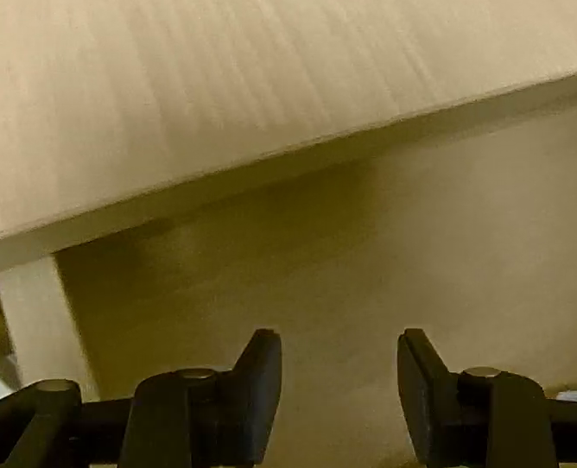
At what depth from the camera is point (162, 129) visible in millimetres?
151

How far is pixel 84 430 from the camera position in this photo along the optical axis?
0.089m

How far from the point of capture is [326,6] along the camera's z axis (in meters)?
0.175

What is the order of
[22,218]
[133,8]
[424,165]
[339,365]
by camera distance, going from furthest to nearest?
1. [424,165]
2. [339,365]
3. [133,8]
4. [22,218]

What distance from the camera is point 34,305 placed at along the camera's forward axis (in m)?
0.153

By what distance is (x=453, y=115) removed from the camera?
0.173m

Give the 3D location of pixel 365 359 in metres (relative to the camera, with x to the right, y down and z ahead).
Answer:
(0.031, 0.051, 0.258)

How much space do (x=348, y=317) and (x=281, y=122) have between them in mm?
126

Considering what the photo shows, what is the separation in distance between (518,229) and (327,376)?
0.121 m

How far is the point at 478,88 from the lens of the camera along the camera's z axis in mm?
173

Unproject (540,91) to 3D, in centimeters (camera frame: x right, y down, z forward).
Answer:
(7.7, -4.3, 18.3)

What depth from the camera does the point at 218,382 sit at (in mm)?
102

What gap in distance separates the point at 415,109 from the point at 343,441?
5.38 inches

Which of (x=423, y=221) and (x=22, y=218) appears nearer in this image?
(x=22, y=218)

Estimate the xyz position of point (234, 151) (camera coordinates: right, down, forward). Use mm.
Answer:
(-13, -19, 151)

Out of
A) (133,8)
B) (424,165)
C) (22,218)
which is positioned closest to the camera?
(22,218)

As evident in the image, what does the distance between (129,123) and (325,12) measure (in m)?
0.064

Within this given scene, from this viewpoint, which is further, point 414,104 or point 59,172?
point 414,104

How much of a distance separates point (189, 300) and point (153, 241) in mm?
28

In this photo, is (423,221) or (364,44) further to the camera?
(423,221)

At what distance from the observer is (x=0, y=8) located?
15.6 cm

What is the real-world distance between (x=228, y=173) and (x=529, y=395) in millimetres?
88

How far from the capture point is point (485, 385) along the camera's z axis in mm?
97
